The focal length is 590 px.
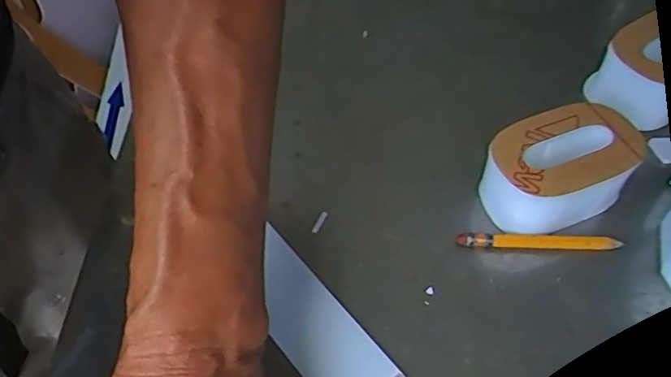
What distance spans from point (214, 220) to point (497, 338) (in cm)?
16.6

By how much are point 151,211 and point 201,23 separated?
74mm

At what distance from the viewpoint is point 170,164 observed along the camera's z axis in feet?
0.74

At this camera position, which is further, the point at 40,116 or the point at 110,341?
the point at 40,116

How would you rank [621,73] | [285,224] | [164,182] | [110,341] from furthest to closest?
[621,73] → [285,224] → [110,341] → [164,182]

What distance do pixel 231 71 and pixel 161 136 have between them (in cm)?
3.7

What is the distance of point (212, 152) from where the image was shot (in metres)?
0.23

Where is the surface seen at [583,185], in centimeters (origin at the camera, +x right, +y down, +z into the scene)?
(13.1, -0.2, 31.4)

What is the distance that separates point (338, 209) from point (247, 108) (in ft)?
0.43

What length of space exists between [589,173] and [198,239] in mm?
211

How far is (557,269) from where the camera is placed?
1.093ft

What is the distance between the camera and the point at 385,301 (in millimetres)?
317

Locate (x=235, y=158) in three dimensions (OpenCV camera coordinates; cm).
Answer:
(-3.9, -1.2, 23.3)

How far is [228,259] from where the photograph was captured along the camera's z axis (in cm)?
23.4

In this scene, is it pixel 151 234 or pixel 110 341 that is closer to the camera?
pixel 151 234

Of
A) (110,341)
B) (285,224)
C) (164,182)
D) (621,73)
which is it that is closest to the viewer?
(164,182)

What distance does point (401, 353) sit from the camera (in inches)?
11.80

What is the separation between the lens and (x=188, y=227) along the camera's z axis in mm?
225

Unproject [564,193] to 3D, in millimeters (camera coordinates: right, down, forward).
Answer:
(120, 3, 311)

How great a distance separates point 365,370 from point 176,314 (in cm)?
11.1

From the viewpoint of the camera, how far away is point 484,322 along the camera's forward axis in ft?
1.03

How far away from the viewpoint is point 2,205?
353 millimetres

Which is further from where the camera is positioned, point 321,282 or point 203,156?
point 321,282
